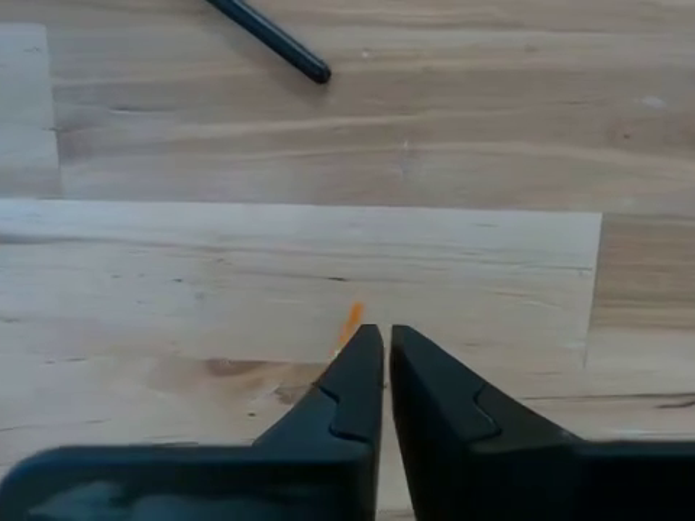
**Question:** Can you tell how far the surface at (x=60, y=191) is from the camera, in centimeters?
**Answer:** Depth: 12.5cm.

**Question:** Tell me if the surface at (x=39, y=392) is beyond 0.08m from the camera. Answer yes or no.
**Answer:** Yes.

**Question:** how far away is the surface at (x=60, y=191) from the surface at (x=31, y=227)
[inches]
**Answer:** Close to 0.5in.

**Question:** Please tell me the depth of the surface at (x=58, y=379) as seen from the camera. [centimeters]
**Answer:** It's about 13.5cm away.

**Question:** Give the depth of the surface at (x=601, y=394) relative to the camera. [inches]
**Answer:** About 5.2in from the camera.

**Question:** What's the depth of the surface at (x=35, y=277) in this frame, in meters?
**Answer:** Depth: 0.130m.

